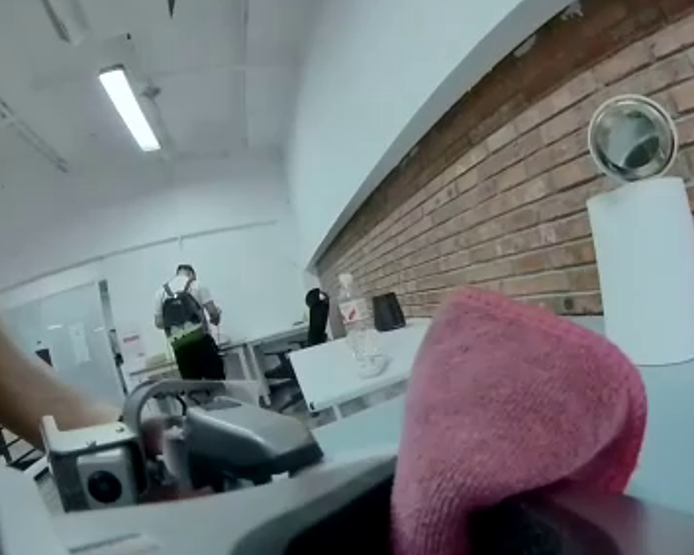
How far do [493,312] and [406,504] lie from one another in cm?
6.5

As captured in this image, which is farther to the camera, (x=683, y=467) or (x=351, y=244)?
(x=351, y=244)

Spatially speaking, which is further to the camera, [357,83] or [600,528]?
[357,83]

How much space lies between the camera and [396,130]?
992 mm

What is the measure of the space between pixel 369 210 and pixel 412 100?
2.939ft

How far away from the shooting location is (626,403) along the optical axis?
2.14 inches

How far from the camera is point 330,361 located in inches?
33.35

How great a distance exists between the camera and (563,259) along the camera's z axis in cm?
56.4

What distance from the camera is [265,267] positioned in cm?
386.1

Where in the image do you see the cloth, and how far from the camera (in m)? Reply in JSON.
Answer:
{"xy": [512, 444], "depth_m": 0.059}

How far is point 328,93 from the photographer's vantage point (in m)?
1.740

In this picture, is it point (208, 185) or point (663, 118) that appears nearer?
point (663, 118)

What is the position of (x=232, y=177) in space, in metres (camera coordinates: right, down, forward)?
(-1.556, -1.326, 4.016)

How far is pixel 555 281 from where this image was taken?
0.593m

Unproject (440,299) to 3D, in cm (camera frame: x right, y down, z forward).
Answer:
(36.8, 8.3, 114.1)

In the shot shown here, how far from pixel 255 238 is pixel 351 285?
3.393m

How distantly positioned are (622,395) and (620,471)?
0.100ft

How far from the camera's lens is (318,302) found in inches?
107.14
